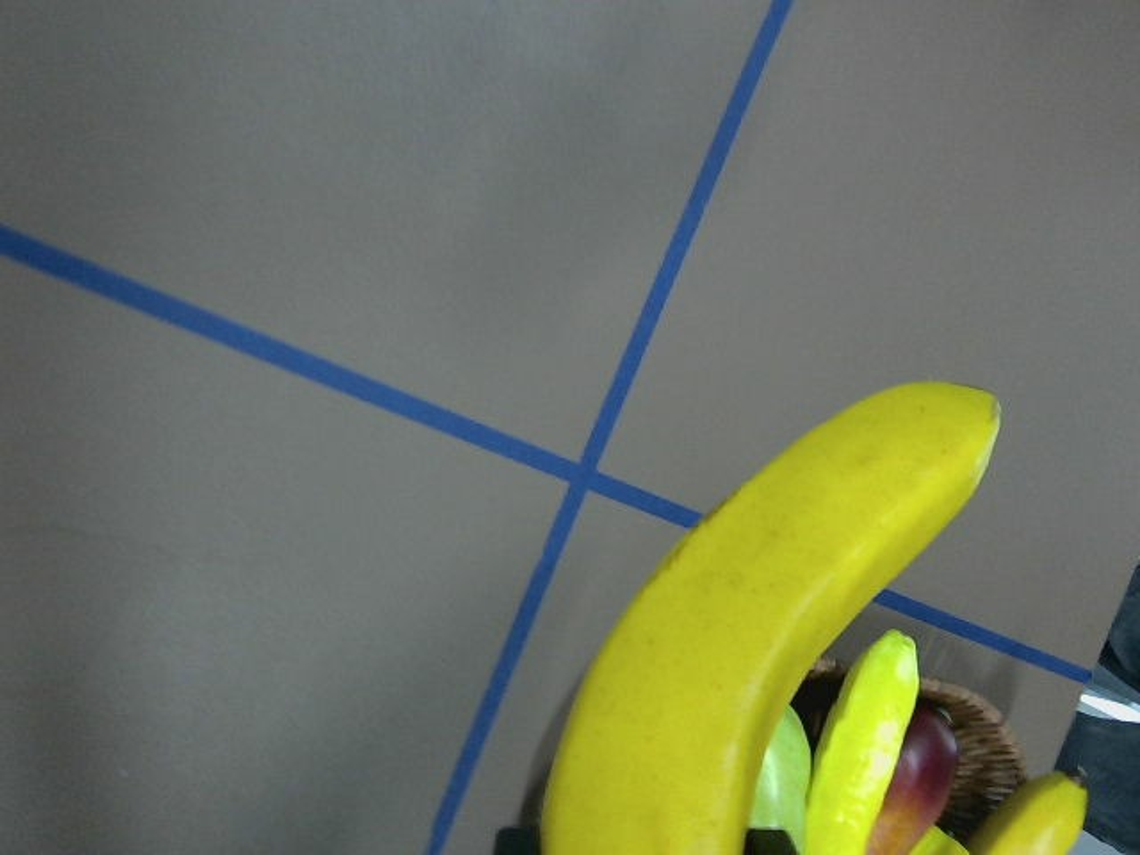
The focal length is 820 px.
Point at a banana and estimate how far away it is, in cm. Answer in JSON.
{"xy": [686, 690], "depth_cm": 12.0}
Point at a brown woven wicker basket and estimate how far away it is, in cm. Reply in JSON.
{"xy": [991, 761], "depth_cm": 48.0}
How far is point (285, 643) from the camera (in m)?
0.360
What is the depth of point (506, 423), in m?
0.380
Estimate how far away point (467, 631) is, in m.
0.389
